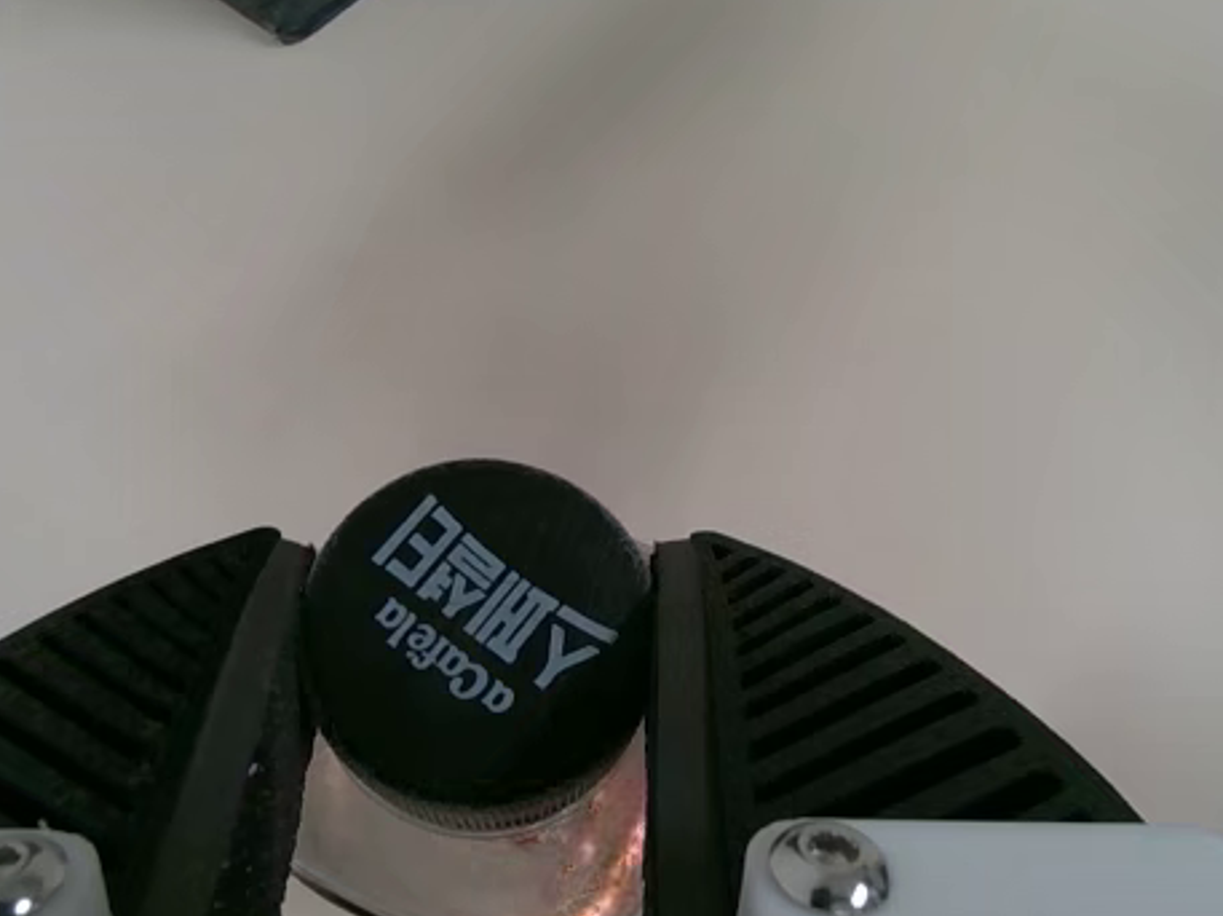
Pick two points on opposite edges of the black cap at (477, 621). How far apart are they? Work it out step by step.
True size: about 4.1 cm
Edge pixels: (477, 462), (477, 828)
Apparent size = 828 - 462 = 366 px
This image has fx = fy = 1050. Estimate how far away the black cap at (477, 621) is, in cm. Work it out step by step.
Depth = focal length * true size / apparent size = 1050 * 4.1 / 366 = 11.8 cm
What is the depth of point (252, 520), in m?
0.327
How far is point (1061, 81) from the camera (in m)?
0.404
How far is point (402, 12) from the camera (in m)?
0.418
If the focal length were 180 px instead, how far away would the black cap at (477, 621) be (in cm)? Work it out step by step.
Depth = focal length * true size / apparent size = 180 * 4.1 / 366 = 2.0 cm
